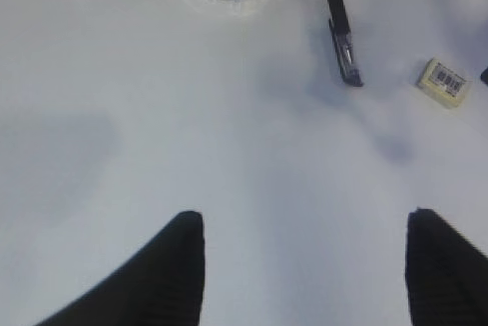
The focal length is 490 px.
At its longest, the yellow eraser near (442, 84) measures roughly 33 millimeters.
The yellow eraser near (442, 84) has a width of 23 millimeters.
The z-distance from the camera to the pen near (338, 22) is 340 millimeters.
